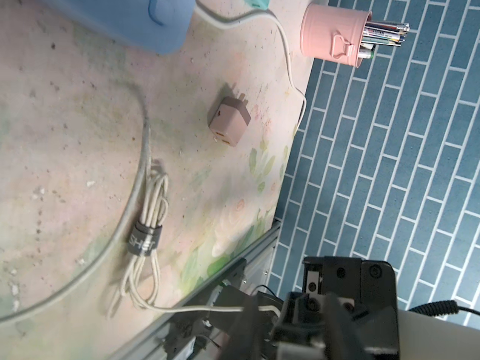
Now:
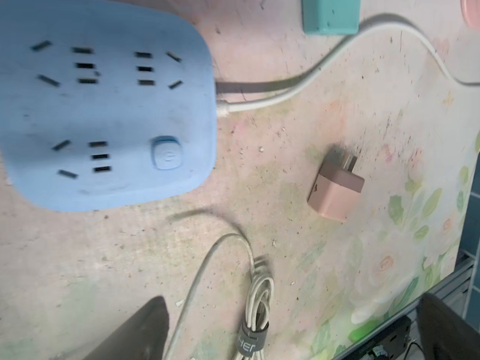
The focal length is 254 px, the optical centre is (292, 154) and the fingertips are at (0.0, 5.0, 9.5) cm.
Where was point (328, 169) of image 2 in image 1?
[229, 102]
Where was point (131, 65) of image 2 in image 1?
out of view
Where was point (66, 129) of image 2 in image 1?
out of view
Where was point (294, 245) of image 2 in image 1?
[192, 161]
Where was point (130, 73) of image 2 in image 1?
out of view
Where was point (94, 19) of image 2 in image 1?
out of view
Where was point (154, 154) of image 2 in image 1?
[153, 3]
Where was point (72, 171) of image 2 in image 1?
out of view
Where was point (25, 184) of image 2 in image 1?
out of view
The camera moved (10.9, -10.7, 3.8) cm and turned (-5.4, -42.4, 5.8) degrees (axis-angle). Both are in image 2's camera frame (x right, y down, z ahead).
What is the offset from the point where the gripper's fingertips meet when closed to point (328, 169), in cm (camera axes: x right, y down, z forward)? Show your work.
In image 1: (229, 102)
Lens distortion: small
Corrected for the turn = (229, 102) rotated by (5.4, 42.4, -5.8) degrees = (423, 66)
Disparity in y = 66 - 169 = -103 px
Pixels from centre = 66 - 154 = -88 px
Depth = (focal length * move down - pixels from centre * move ahead) / disparity = (254 * (-10.7) - (-88) * 3.8) / (-103) = (-2717.8 - (-334.4)) / (-103) = -2383.4 / (-103) = 23.1 cm
Right of the camera = (x - centre x) * depth / focal length = (328 - 292) * 23.1 / 254 = 3.3 cm
Down from the camera = (y - centre y) * depth / focal length = (169 - 154) * 23.1 / 254 = 1.4 cm
Offset = (right, down, depth) - fingertips = (3.3, 1.4, 23.1) - (0.0, 5.0, 9.5) = (3.3, -3.6, 13.6) cm
Would closing now pinch that exact spot? no
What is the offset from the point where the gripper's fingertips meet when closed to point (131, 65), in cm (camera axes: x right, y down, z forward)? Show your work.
In image 1: out of view, so can't triangulate
Depth by eye ≈ 12.6 cm
Right of the camera ≈ -8.0 cm
Down from the camera ≈ -4.2 cm
Offset = (right, down, depth) - fingertips = (-8.0, -4.2, 12.6) - (0.0, 5.0, 9.5) = (-8.0, -9.2, 3.1) cm
Would closing now pinch that exact spot? no
